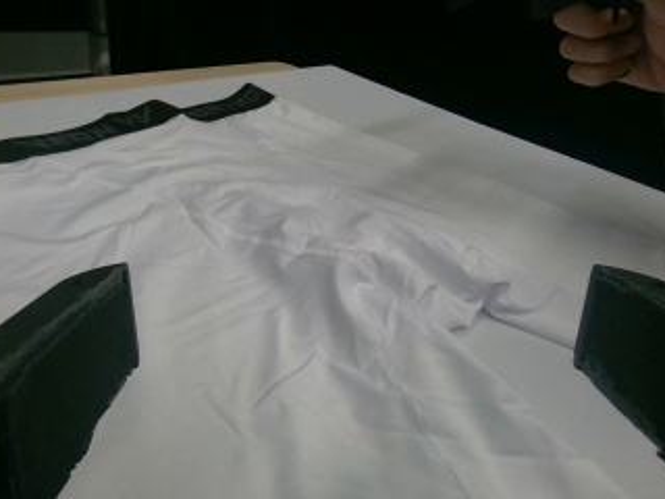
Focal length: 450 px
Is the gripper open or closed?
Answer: It's open.
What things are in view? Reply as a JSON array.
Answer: ["white garment", "dark waistband", "white tabletop", "gripper jaws", "hand"]
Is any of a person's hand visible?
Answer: Yes, at the top right.
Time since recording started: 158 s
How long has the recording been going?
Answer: The recording has been going for 158 seconds.
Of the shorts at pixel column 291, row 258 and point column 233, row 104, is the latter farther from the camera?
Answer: yes
